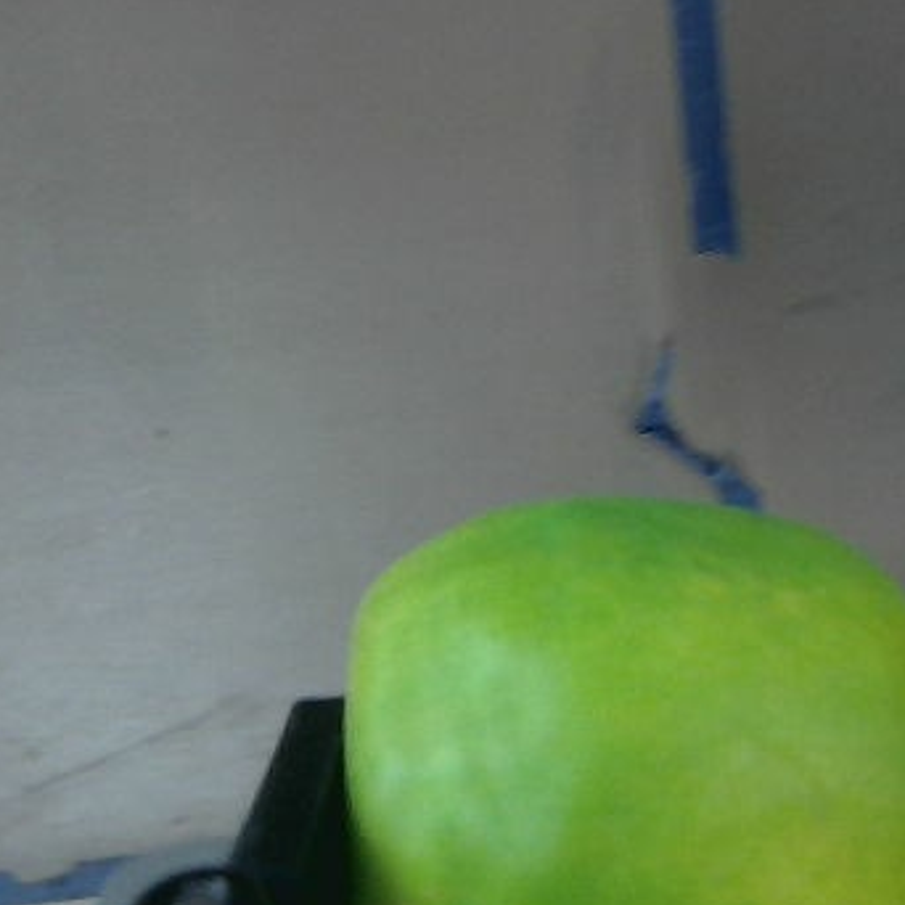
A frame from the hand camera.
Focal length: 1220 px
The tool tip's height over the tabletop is 12.9 cm.
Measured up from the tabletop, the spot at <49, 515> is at 0.0 cm.
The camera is 27.5 cm above the tabletop.
